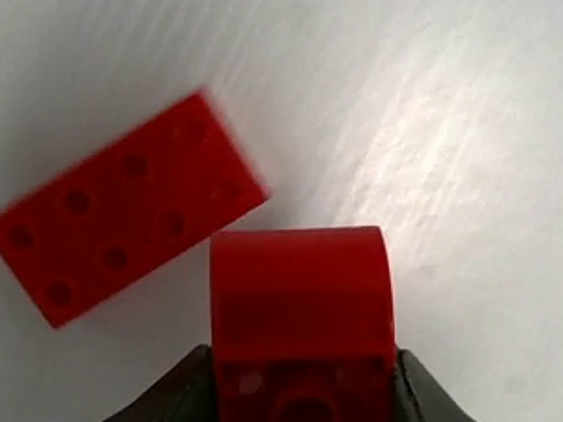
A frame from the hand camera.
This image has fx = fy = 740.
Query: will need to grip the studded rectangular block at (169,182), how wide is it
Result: about 31 millimetres
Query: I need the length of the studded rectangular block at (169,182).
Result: about 62 millimetres
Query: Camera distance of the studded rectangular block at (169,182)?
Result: about 180 millimetres
